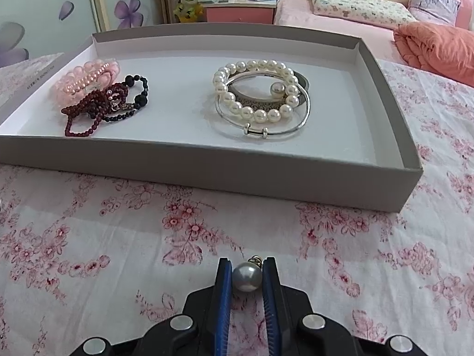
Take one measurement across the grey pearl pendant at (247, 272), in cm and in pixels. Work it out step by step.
Real size ≈ 1.4 cm
Opposite edges: (246, 292), (248, 260)
Size in pixels = √((248 − 246)² + (292 − 260)²) = 32 px
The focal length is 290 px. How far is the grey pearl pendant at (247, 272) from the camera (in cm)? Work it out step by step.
Distance = focal length × real size ÷ size in pixels = 290 × 1.4 ÷ 32 = 12.7 cm
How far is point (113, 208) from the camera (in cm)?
15.2
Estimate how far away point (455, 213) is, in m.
0.149
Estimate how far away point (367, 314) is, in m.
0.114
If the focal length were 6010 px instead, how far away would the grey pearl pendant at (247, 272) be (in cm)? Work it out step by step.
Distance = focal length × real size ÷ size in pixels = 6010 × 1.4 ÷ 32 = 262.9 cm
